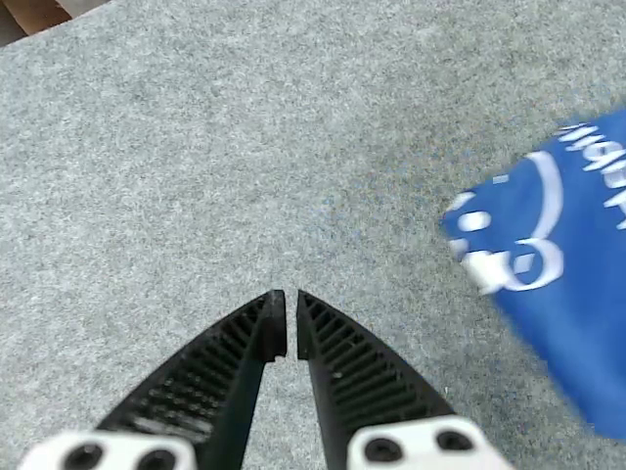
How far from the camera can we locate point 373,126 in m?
0.27

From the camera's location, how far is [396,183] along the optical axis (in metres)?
0.27

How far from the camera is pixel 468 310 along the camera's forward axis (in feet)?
0.82

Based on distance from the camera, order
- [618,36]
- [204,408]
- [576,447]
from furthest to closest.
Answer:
[618,36] → [576,447] → [204,408]

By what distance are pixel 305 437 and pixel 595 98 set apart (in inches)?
10.17

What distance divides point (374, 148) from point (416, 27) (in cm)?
8.3

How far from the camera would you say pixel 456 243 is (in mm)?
255

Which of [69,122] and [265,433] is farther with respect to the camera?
[69,122]

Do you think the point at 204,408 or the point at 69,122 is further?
the point at 69,122

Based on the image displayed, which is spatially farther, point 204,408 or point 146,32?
point 146,32

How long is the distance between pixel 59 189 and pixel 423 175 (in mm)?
227

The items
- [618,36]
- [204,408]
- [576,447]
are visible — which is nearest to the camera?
[204,408]

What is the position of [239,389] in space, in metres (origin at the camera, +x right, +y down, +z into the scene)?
(-0.013, 0.034, 0.096)

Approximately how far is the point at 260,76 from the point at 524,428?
25.4cm

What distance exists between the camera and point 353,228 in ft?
0.86

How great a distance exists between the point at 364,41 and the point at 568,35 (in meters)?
0.12

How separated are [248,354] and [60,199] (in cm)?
23.0

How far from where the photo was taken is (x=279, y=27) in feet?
0.96

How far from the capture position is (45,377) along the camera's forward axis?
0.857 ft

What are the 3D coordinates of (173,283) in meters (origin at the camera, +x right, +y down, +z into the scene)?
(-0.076, 0.032, 0.266)

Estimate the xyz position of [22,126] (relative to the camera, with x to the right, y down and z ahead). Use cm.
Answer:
(-18.4, -6.8, 29.5)

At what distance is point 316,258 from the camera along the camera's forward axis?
10.31 inches

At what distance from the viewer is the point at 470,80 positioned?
0.27 metres
